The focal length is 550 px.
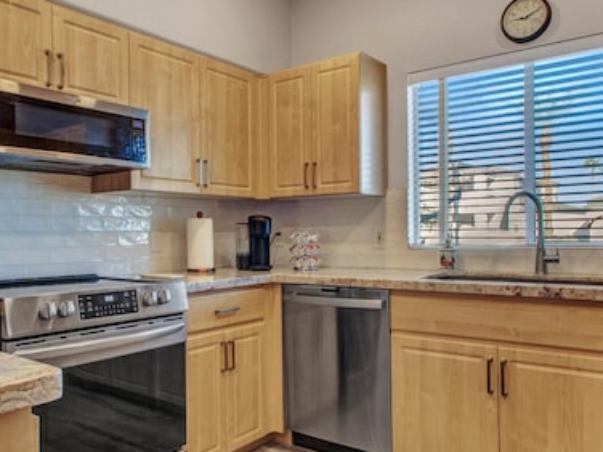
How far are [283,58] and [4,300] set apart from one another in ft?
8.45

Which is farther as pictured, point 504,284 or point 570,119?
point 570,119

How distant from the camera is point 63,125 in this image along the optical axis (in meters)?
2.18

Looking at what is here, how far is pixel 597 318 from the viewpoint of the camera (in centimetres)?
214

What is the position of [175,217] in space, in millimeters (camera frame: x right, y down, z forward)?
(-758, -53, 3256)

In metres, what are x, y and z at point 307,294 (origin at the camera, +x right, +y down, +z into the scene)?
(0.02, 0.36, 2.89)

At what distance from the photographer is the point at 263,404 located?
2930mm

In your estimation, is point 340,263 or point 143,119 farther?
point 340,263

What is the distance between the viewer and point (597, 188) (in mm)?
2775

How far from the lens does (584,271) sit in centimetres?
276

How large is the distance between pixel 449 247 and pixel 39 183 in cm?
213

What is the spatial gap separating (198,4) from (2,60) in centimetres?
131

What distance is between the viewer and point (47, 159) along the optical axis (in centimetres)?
215

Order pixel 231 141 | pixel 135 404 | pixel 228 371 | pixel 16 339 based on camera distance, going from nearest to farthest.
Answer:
pixel 16 339, pixel 135 404, pixel 228 371, pixel 231 141

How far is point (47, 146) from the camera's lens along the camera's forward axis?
212cm

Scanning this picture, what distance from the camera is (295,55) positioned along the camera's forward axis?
150 inches

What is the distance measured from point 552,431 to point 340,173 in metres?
1.62

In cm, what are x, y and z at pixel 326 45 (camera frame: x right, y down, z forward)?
(16, -119, 366)

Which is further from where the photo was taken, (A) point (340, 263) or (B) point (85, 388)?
(A) point (340, 263)

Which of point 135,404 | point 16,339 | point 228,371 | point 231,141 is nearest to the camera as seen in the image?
point 16,339

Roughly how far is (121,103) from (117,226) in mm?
712

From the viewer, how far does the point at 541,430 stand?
7.37 ft

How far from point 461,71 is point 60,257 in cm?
236
